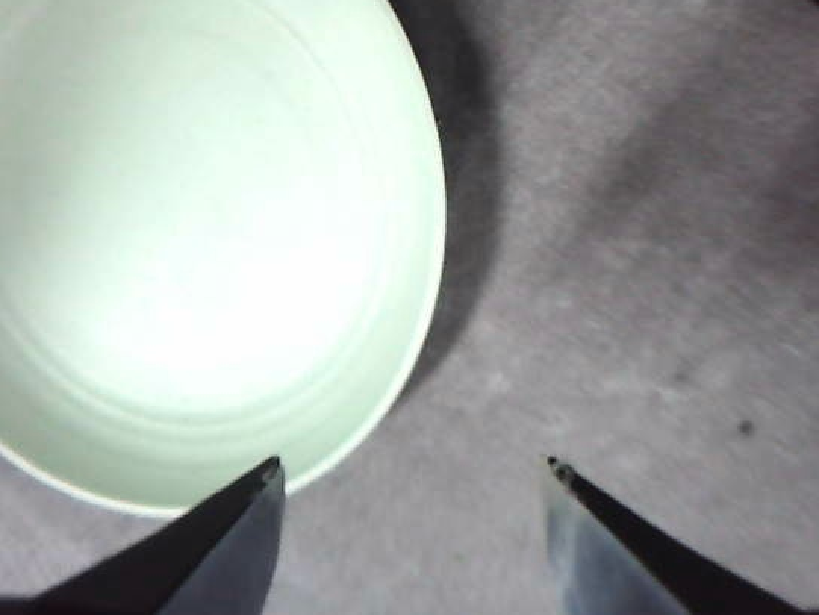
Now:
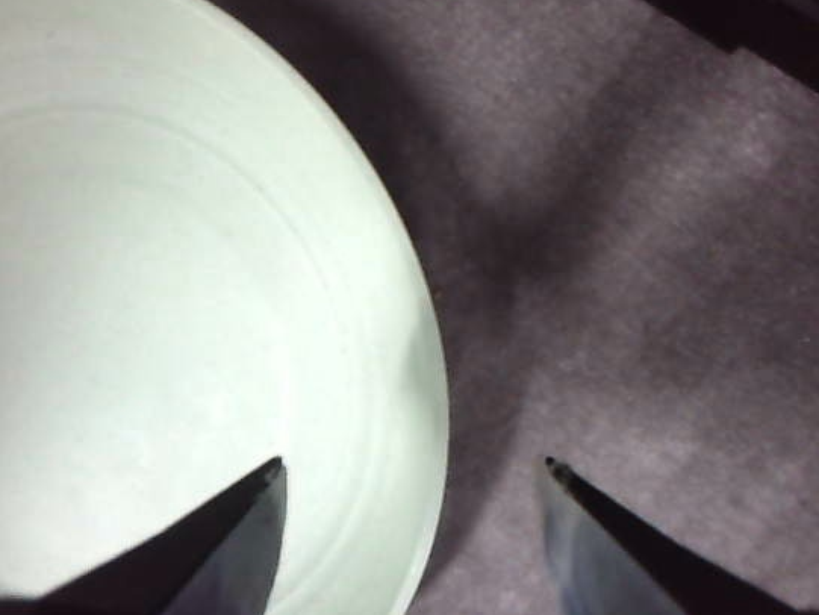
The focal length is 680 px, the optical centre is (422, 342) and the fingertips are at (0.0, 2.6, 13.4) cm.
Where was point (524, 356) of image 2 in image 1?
[510, 172]
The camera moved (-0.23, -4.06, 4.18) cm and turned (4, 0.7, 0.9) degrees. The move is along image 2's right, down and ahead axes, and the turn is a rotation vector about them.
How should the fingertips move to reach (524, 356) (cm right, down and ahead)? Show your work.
Same point in image 1: (510, 172)
Lens distortion: small
With the camera's turn undone = (510, 172) rotated by (-4, -0.7, -0.9) degrees = (498, 221)
Parallax in y = 221 - 356 = -135 px
Pixels from centre = 221 - 342 = -121 px
Depth = (focal length * move down - pixels from centre * move ahead) / parallax = (680 * (-4.06) - (-121) * 4.18) / (-135) = (-2760.8 - (-505.78)) / (-135) = -2255.02 / (-135) = 16.7 cm
Right of the camera = (x - centre x) * depth / focal length = (524 - 422) * 16.7 / 680 = 2.5 cm
Down from the camera = (y - centre y) * depth / focal length = (356 - 342) * 16.7 / 680 = 0.3 cm
Offset = (right, down, depth) - fingertips = (2.5, 0.3, 16.7) - (0.0, 2.6, 13.4) = (2.5, -2.3, 3.3) cm
Between the fingers? no
